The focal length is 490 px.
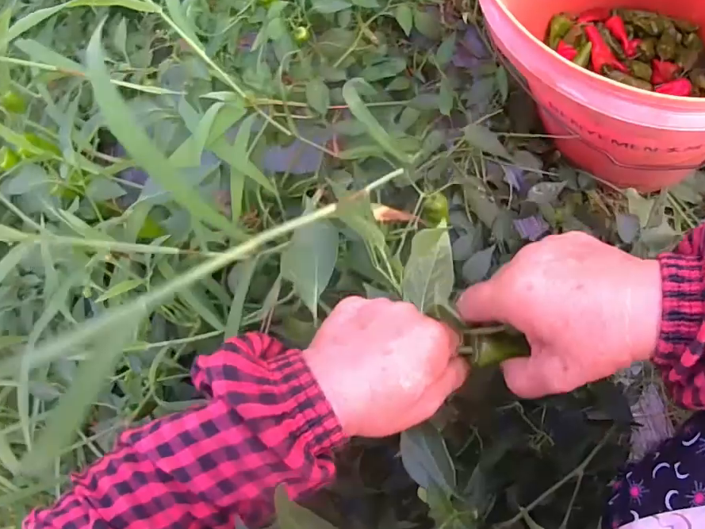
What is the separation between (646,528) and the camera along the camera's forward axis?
0.196 metres

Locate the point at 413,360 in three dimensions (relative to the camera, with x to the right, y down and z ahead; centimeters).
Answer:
(3.2, 5.2, 26.0)

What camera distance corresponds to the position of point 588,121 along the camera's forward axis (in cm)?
37.6

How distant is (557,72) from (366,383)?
233mm

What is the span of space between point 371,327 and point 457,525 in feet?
0.420

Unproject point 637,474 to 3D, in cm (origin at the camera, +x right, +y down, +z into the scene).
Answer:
(16.3, 13.1, 23.6)

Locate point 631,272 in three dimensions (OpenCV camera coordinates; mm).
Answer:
(136, 6, 213)

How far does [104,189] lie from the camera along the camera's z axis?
1.479 ft

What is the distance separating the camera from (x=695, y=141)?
1.098 ft

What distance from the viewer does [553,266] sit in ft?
0.760

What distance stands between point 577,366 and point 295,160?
18.75 inches

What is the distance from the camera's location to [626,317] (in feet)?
0.668

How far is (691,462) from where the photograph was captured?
7.86 inches

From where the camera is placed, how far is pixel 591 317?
0.694 ft

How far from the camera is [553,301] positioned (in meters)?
0.222
